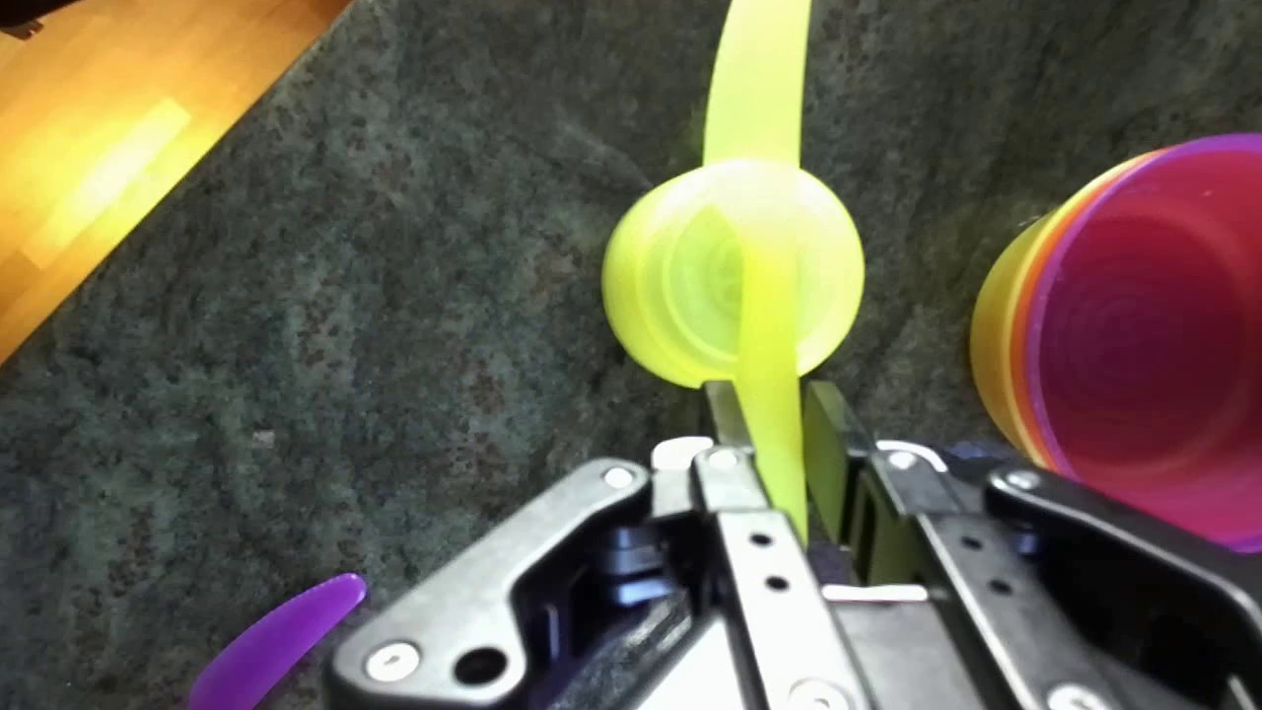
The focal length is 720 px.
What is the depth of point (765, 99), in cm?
17.2
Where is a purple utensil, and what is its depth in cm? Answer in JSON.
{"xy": [277, 641], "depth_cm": 26.0}
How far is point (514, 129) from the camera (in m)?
0.252
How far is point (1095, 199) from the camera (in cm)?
20.1
